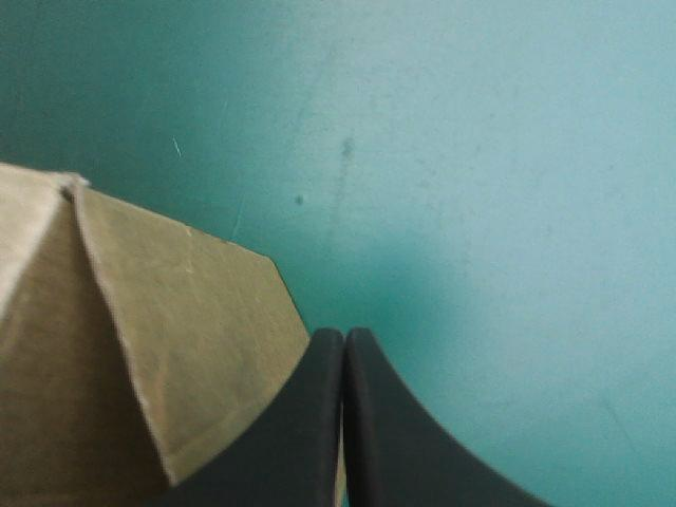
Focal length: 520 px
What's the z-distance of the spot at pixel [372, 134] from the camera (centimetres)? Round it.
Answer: 28
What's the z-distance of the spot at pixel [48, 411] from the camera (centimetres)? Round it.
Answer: 10
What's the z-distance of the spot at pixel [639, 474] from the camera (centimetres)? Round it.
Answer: 26
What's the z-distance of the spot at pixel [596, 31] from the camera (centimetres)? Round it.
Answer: 26
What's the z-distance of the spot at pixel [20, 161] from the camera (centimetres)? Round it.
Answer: 31
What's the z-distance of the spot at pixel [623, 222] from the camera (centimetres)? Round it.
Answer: 26
